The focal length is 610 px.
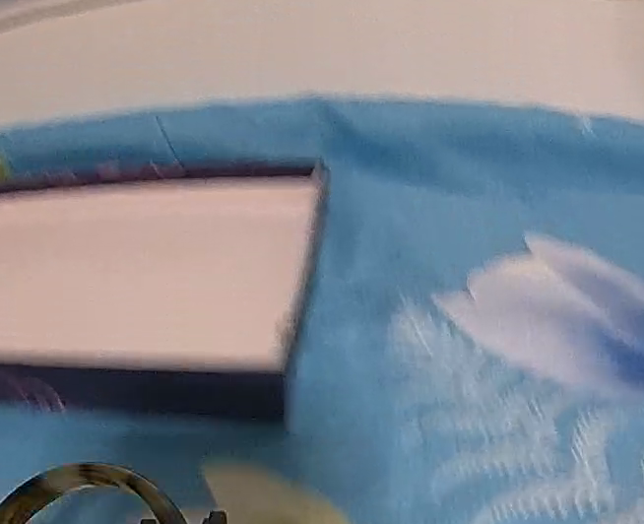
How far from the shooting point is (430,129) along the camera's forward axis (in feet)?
1.384

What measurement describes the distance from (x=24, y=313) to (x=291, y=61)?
0.259 m

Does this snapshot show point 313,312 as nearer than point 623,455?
No

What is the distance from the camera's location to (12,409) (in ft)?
0.762

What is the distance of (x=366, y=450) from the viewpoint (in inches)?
8.36

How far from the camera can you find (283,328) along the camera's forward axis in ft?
0.903

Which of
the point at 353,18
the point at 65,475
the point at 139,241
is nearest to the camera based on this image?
the point at 65,475

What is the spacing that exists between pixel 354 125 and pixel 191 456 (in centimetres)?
28.3

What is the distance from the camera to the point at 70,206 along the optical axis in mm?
383

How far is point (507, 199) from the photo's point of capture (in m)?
0.390

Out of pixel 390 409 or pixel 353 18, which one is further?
pixel 353 18

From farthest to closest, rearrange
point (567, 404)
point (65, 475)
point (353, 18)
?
point (353, 18), point (567, 404), point (65, 475)

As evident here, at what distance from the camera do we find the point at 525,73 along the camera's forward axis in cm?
41.5

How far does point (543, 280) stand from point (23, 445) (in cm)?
26.3

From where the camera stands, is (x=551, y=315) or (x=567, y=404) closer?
(x=567, y=404)

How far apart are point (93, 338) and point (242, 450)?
0.348ft

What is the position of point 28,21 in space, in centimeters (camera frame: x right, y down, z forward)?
(-21.6, -20.3, 41.3)

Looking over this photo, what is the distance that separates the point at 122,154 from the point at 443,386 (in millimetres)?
312

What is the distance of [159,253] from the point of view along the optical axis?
337 mm

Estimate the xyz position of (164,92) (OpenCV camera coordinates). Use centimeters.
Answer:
(-11.3, -13.4, 44.3)

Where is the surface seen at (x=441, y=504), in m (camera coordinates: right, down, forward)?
(0.043, 0.079, 0.190)

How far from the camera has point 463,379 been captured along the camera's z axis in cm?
24.4
